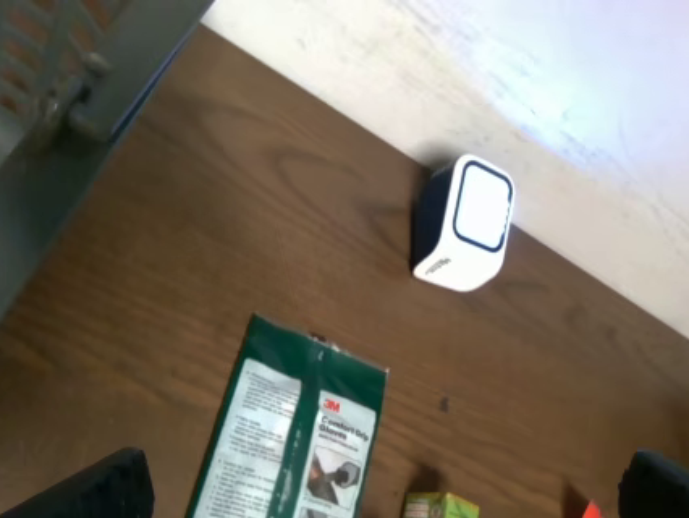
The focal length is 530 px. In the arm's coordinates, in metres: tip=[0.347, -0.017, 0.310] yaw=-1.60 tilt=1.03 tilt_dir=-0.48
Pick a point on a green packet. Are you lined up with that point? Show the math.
Green packet: pixel (275, 501)
Going straight down, the gripper lands at: (80, 512)
Error right in the picture ≈ 0.126 m
Error up in the picture ≈ 0.012 m
Picture right, in the arm's axes = (cos(yaw), sin(yaw)) = (cos(-1.60), sin(-1.60)) = (-0.029, -1.000)
Picture up, in the arm's axes = (-sin(yaw), cos(yaw)) = (1.000, -0.029)
Move = error right × picture right + error up × picture up = 0.126 × (-0.029, -1.000) + 0.012 × (1.000, -0.029) = (0.008, -0.126) m
Goal = tip + move = (0.347, -0.017) + (0.008, -0.126) = (0.355, -0.143) m
Distance to move = √(0.008² + (-0.126)²) = 0.126 m
Lined up (within 0.02 m)? 0.126 ≥ 0.02, so no
